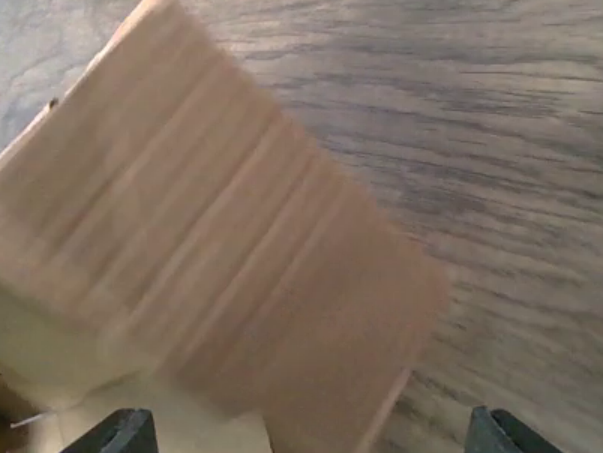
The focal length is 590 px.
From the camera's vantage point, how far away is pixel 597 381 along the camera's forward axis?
124 mm

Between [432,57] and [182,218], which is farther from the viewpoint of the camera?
[432,57]

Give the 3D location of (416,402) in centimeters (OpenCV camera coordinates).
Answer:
(3.1, 4.7, 15.5)

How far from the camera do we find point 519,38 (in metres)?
0.15

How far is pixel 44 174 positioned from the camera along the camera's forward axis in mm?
107

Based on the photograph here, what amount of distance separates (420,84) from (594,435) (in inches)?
4.02

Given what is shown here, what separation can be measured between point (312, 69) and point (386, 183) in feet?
0.19

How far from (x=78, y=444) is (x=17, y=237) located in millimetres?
45

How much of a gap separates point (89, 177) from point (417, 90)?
0.10m

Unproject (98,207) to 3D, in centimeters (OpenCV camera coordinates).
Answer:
(-3.8, -0.4, 11.0)

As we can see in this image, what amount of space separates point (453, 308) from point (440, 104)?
2.25 inches

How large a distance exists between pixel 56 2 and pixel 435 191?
366 millimetres

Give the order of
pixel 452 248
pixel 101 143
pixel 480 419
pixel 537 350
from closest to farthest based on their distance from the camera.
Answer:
pixel 480 419 < pixel 101 143 < pixel 537 350 < pixel 452 248

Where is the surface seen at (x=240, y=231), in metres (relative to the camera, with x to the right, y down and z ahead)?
(-0.013, 0.001, 0.122)

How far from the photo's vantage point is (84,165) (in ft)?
0.36

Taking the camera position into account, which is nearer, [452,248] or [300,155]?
[300,155]

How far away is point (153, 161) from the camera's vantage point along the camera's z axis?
0.11 meters

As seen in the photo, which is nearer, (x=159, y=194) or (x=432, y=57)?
(x=159, y=194)

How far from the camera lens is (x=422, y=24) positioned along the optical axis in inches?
6.85

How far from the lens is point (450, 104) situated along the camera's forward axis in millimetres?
162

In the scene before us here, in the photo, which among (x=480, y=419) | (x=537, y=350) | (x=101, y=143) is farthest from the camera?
(x=537, y=350)

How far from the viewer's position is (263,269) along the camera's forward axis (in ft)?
0.41

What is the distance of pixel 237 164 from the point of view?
0.397 feet
